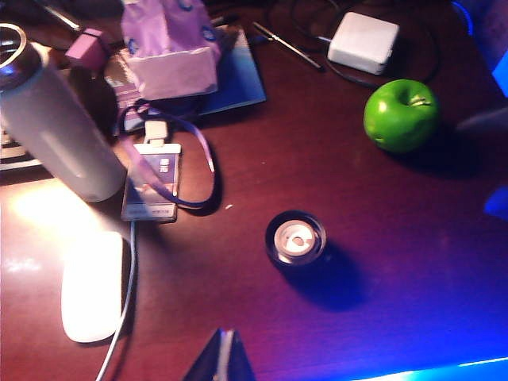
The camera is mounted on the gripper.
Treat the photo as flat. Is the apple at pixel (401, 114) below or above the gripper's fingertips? The apple at pixel (401, 114) appears above the gripper's fingertips in the photo.
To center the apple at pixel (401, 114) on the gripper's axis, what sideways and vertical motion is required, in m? To center the apple at pixel (401, 114) on the tool axis, the gripper moves 0.156 meters to the right and 0.036 meters down.
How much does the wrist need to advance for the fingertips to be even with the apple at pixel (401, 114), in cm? 31.4 centimeters along the approach axis.
